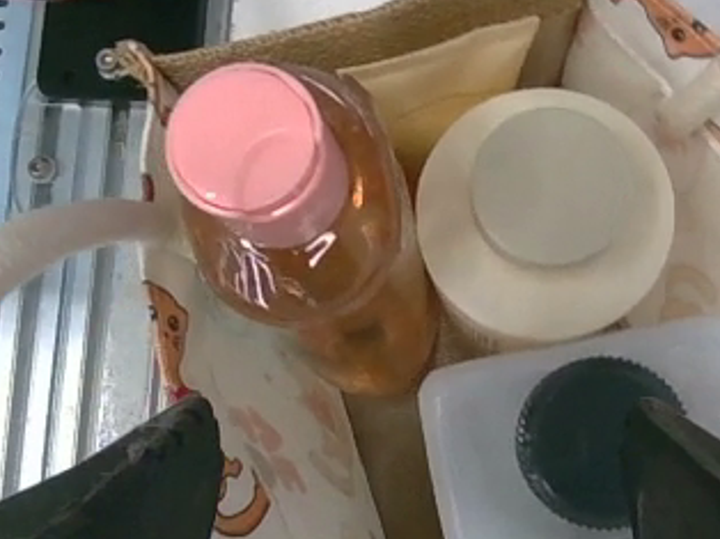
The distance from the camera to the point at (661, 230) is 23.0cm.
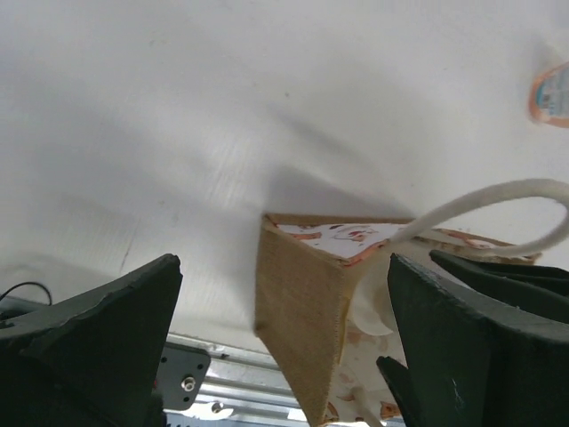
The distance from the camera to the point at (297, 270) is 29.4cm.
